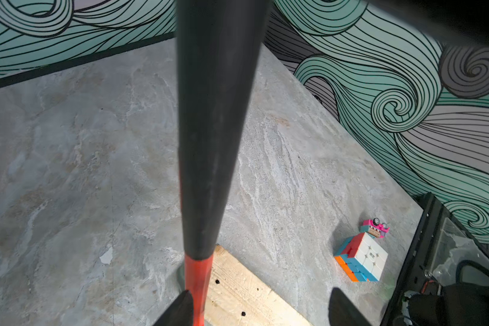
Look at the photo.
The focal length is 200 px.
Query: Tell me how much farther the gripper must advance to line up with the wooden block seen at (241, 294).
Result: It's 12.1cm.
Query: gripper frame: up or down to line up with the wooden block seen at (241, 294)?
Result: Move the gripper down.
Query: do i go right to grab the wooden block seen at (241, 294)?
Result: Nope
